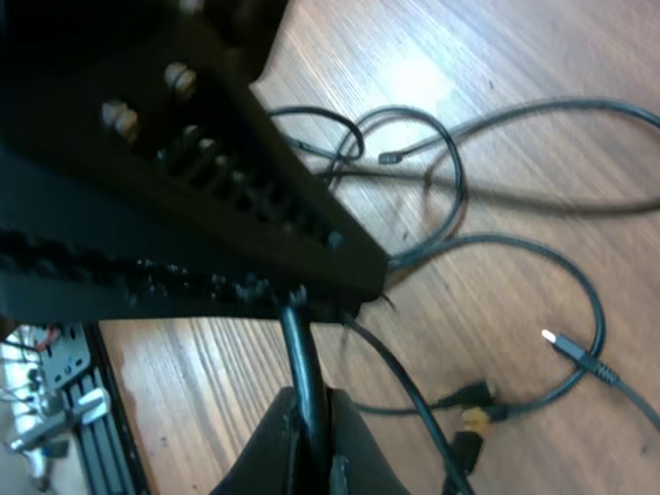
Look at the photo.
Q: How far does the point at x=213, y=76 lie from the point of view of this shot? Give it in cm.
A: 9.7
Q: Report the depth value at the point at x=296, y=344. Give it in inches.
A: 3.5
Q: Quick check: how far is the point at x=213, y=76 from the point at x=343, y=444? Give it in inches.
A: 3.1
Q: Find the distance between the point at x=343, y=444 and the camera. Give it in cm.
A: 6.7
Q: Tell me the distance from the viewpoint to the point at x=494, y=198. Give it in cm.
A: 36.6
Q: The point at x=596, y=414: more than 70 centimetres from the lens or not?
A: no
